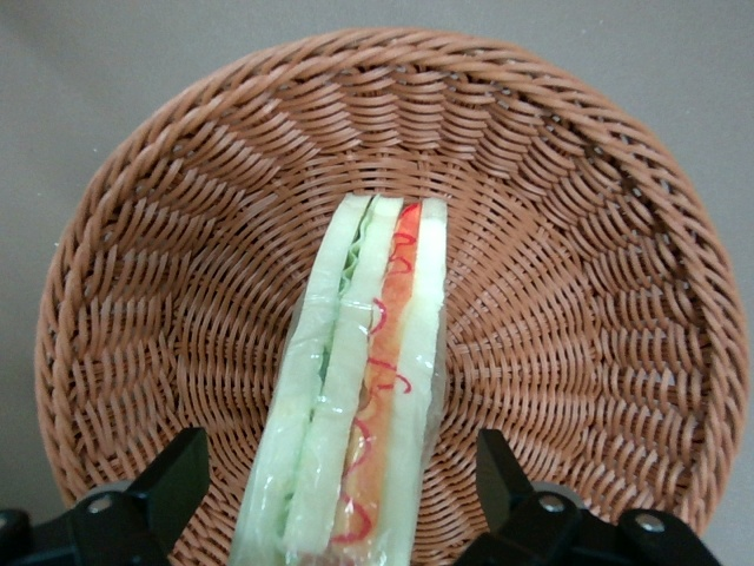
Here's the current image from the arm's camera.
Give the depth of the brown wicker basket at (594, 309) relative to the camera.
The depth is 22.5 cm.
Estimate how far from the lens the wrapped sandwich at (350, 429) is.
It's 13.6 cm away.
